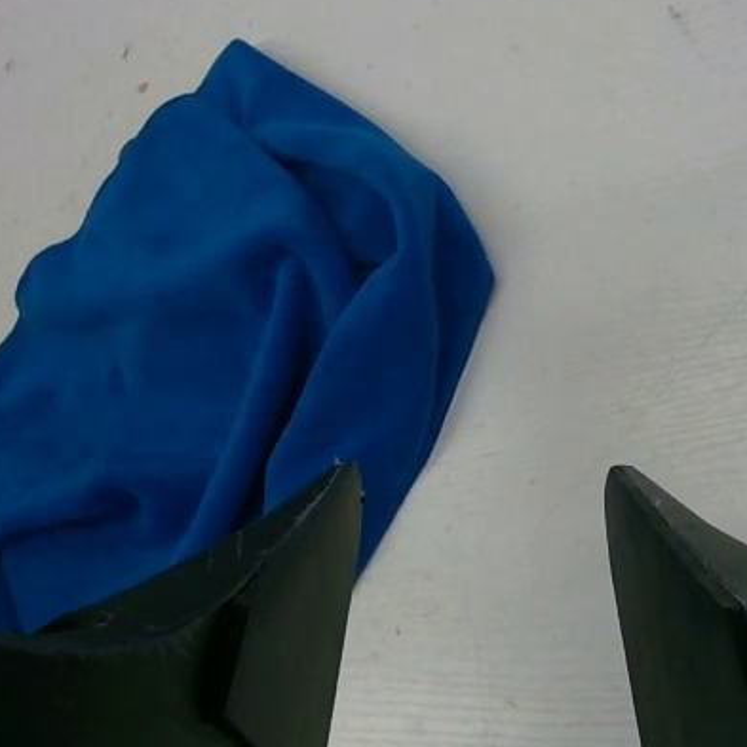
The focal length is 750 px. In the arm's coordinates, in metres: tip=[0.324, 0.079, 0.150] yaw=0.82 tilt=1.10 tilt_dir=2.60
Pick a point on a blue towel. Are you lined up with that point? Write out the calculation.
Blue towel: pixel (255, 316)
Going straight down, the gripper lands at: (625, 506)
Error right in the image ~ -0.146 m
Error up in the image ~ 0.080 m
Image right, in the arm's axes = (cos(yaw), sin(yaw)) = (cos(0.82), sin(0.82)) = (0.682, 0.731)
Image up, in the arm's axes = (-sin(yaw), cos(yaw)) = (-0.731, 0.682)
Move = error right * image right + error up * image up = -0.146 * (0.682, 0.731) + 0.080 * (-0.731, 0.682) = (-0.158, -0.052) m
Goal = tip + move = (0.324, 0.079) + (-0.158, -0.052) = (0.166, 0.027) m
Length of the move = sqrt((-0.158)**2 + (-0.052)**2) = 0.166 m
Lined up (within 0.02 m)? 0.166 >= 0.02, so no
